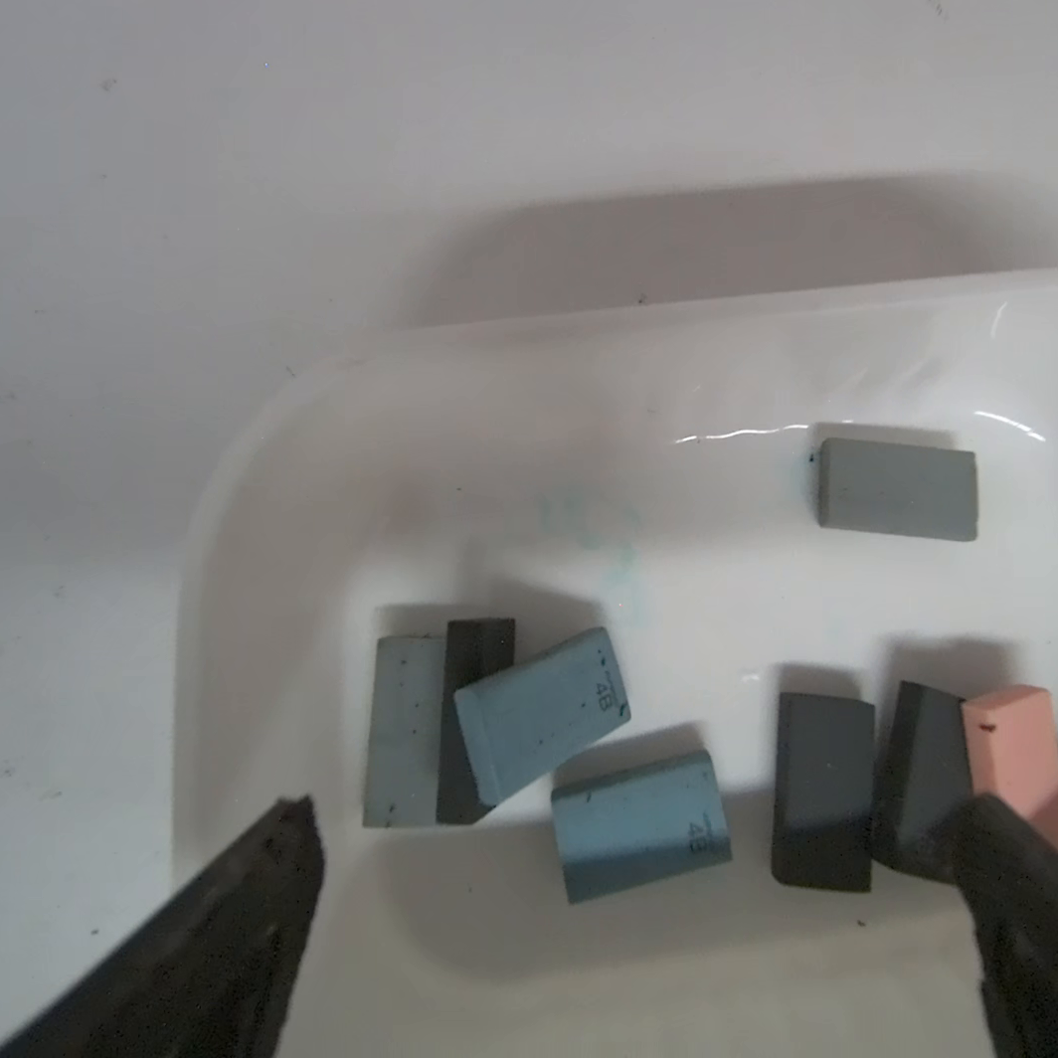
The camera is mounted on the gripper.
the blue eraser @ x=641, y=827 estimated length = 44 millimeters
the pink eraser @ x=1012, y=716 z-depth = 176 millimeters
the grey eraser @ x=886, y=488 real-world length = 47 millimeters
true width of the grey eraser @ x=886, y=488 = 25 millimeters
